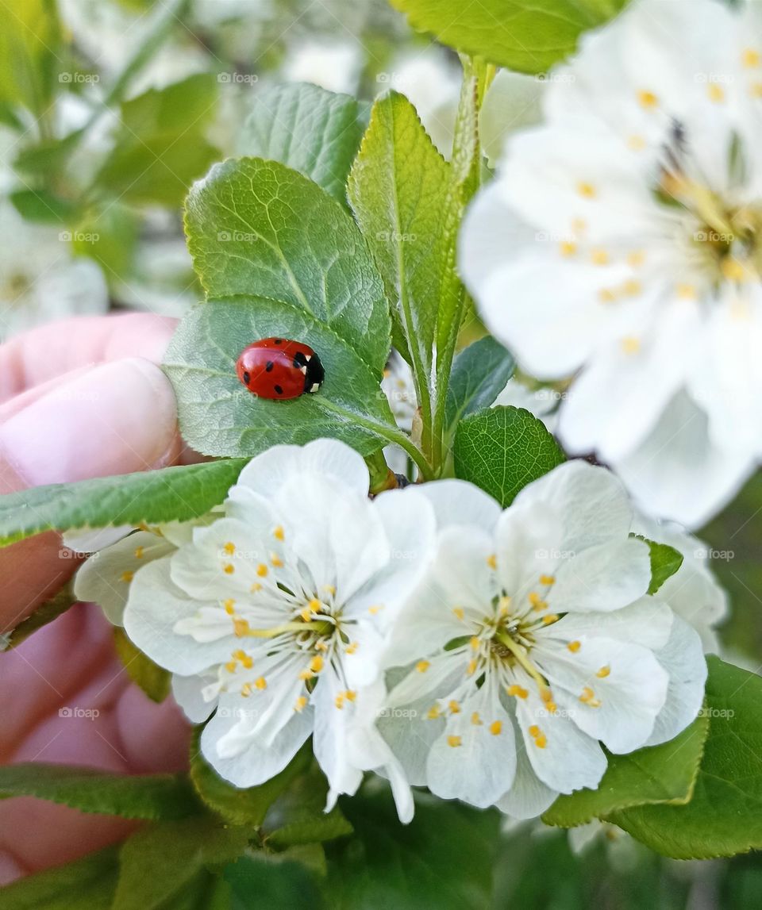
Operator: Distance of the white flower near [285, 614] from the lens in inches? A rough figure will do. Tell me briefly.
Robot: About 4 inches from the camera.
Operator: Quick one: the green leaf near [410, 234] or the spot at [498, 224], which is farther out from the camera? Answer in a sentence.
Robot: It would be the green leaf near [410, 234].
Operator: What's the camera's distance to the white flower cluster near [409, 631] in inches? A rough figure will do. Answer in a sentence.
Robot: It's about 4 inches away.
